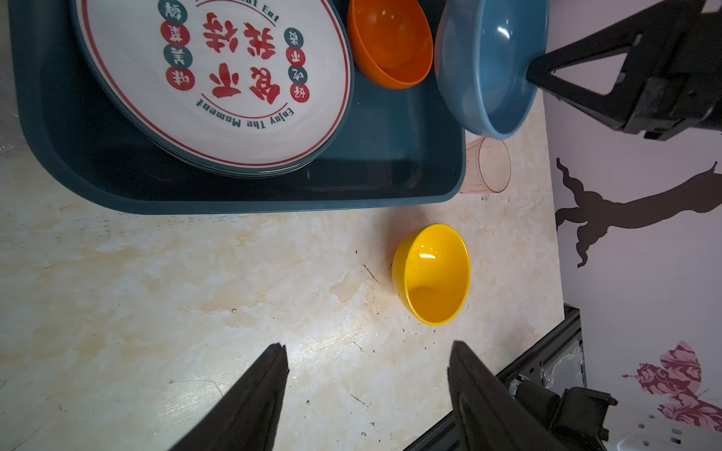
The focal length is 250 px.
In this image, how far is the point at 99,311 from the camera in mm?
189

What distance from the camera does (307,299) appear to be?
0.27 m

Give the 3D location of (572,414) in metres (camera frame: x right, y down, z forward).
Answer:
(0.304, 0.273, 0.367)

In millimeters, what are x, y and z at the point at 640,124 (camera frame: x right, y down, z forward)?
(182, -55, 165)

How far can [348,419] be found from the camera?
0.963 feet

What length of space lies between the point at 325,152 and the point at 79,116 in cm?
18.8

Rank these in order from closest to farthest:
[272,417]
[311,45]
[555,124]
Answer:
[272,417]
[311,45]
[555,124]

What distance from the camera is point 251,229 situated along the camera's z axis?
0.25 meters

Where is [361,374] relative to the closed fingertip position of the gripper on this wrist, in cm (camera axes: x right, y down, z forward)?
(-0.2, 13.0, 21.1)

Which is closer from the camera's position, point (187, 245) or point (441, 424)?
point (187, 245)

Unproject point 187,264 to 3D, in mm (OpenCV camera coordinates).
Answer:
(-153, 41, 219)

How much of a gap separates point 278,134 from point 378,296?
21.3 centimetres

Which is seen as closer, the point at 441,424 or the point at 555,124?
the point at 441,424

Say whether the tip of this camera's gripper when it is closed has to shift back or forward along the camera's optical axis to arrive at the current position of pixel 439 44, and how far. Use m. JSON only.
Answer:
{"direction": "forward", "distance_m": 0.075}

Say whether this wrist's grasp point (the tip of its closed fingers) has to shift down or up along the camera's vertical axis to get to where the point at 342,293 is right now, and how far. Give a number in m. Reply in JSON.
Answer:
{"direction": "down", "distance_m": 0.035}

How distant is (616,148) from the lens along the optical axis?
1.757ft

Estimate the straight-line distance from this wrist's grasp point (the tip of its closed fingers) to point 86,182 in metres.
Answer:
0.17

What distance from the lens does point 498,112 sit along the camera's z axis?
21.5 centimetres

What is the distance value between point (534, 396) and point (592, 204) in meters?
0.43

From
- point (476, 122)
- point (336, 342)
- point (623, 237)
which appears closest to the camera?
point (476, 122)

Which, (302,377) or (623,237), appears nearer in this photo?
(302,377)

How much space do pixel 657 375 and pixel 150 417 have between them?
2.872 ft

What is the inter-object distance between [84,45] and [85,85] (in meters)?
0.03

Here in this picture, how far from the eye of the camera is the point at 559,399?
16.20 inches

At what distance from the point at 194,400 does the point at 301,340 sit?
99mm

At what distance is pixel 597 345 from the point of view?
613 mm

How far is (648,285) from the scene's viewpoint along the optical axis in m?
0.53
